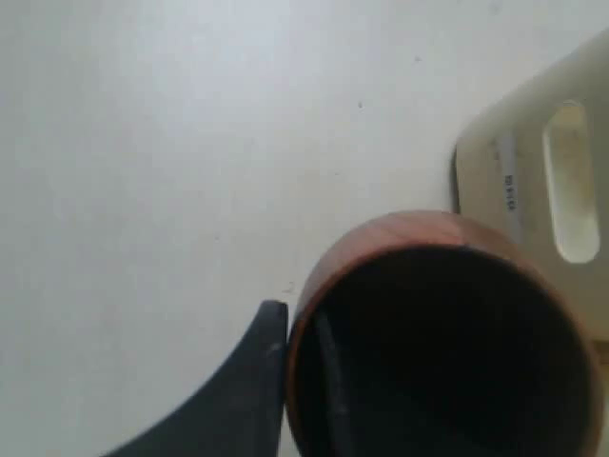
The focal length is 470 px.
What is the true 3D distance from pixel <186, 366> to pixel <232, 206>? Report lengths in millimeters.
Around 98 mm, point to point.
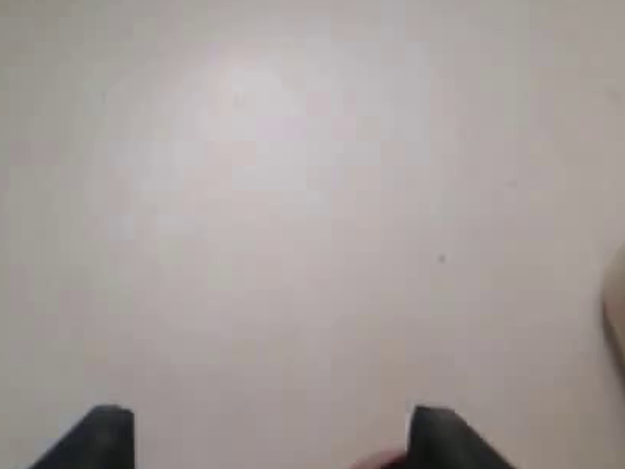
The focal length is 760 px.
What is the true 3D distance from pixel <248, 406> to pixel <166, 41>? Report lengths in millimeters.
Around 216 mm, point to point.
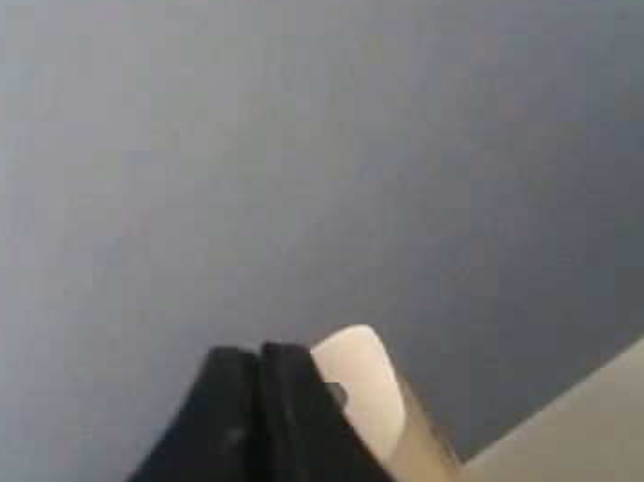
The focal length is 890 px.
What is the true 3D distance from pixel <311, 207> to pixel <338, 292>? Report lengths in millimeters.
Around 101 mm, point to point.
